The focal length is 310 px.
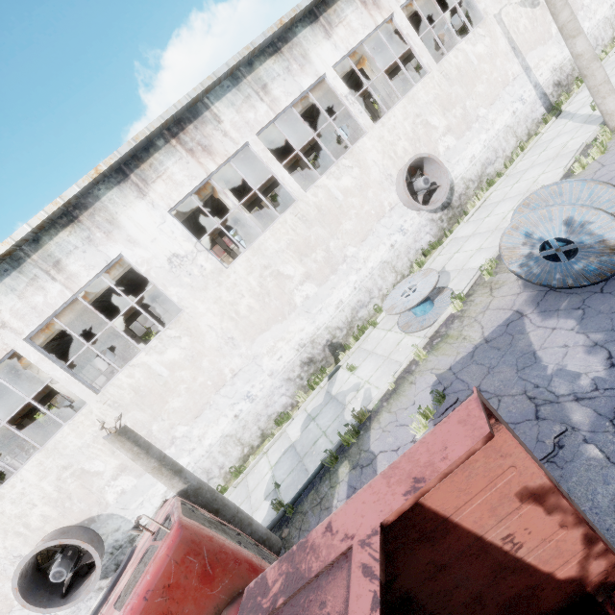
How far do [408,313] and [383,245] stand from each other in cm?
335

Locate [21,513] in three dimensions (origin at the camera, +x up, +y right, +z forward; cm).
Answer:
(-625, -866, 932)

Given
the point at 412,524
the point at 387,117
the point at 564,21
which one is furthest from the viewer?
the point at 387,117

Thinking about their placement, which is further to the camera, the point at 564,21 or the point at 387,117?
the point at 387,117

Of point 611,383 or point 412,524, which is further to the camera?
point 611,383

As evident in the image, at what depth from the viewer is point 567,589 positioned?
124 inches

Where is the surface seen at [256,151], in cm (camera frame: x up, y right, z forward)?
(557, -183, 1097)

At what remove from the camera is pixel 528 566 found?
3010mm

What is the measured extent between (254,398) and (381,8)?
51.9 feet

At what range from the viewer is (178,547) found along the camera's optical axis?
4090 millimetres

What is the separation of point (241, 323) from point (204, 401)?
2993 millimetres

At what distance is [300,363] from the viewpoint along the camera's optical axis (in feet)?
38.5

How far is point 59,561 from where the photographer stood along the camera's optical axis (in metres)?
9.30

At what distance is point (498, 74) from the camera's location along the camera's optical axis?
45.5 ft

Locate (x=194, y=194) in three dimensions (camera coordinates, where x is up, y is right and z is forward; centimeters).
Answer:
(478, -478, 1303)

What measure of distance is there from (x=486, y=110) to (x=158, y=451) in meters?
17.7

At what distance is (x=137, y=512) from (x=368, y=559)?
37.3 feet

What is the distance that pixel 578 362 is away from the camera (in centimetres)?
536

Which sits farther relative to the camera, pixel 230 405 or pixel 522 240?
pixel 230 405

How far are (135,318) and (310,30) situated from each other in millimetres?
23933

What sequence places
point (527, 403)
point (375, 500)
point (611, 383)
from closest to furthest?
1. point (375, 500)
2. point (611, 383)
3. point (527, 403)

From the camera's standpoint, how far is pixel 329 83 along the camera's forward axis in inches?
461

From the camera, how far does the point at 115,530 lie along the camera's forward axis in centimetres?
1011
